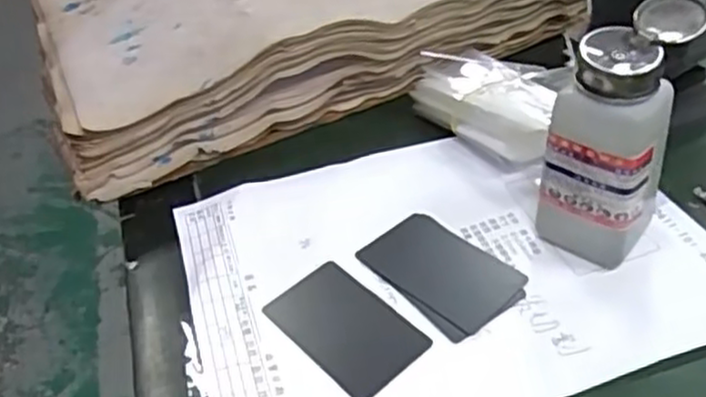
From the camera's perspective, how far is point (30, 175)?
5.658 feet

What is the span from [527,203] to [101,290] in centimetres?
121.2

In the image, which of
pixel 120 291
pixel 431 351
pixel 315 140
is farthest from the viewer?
pixel 120 291

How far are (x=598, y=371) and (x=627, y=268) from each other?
7.3 cm

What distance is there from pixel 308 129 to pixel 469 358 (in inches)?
8.77

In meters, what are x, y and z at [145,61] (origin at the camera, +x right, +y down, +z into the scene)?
(-0.150, -0.099, 0.504)

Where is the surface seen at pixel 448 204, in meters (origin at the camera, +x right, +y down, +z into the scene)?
(0.060, 0.003, 0.464)

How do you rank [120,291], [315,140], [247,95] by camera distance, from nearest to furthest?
[247,95] → [315,140] → [120,291]

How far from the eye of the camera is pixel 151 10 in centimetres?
54.1

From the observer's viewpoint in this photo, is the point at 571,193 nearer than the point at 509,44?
Yes

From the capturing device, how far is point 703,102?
49.9 centimetres

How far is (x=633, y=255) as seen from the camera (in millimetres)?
423

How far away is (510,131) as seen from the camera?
18.35 inches

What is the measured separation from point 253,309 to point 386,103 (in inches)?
8.28

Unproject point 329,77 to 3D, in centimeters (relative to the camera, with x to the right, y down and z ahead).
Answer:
(-1.7, -8.8, 51.6)

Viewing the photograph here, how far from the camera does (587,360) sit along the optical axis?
0.377m

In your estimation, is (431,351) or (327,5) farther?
(327,5)

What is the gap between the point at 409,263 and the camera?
1.409 ft

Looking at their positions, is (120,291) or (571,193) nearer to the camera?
(571,193)

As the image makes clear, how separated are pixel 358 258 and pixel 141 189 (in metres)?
0.164

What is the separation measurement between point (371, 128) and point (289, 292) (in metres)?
0.180

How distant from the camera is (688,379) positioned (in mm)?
364

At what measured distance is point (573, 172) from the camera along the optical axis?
1.276 ft
